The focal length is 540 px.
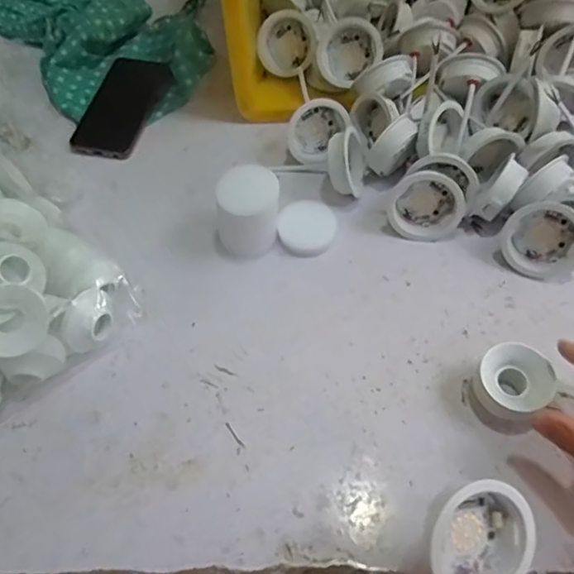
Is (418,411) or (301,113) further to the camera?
(301,113)

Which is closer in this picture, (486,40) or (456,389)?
(456,389)

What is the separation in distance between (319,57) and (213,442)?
0.442 m

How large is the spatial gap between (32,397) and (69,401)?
1.33 inches

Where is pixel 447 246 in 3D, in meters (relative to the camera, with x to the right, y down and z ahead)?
(0.162, -0.040, 0.549)

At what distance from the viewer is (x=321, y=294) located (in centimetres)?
52.0

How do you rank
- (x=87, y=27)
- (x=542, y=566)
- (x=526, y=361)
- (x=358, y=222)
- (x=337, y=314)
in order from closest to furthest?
(x=542, y=566) → (x=526, y=361) → (x=337, y=314) → (x=358, y=222) → (x=87, y=27)

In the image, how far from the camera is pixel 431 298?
514mm

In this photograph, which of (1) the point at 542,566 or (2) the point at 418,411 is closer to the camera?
(1) the point at 542,566

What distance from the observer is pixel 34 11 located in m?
0.786

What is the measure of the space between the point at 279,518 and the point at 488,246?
13.03 inches

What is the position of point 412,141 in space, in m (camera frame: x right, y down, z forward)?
(0.130, -0.151, 0.565)

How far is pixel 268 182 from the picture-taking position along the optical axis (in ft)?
1.699

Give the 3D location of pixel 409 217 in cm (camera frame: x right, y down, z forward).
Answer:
(12.6, -7.1, 55.7)

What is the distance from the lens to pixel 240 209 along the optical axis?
1.670ft

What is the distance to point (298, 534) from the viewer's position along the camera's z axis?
405 mm

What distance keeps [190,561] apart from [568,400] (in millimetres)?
329

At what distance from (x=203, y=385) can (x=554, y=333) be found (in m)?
0.316

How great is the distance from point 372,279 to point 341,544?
0.240 meters

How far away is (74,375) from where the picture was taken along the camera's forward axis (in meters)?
0.481

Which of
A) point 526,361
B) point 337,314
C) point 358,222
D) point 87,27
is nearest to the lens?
point 526,361

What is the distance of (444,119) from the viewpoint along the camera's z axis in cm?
58.3

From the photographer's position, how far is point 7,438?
45.5 centimetres
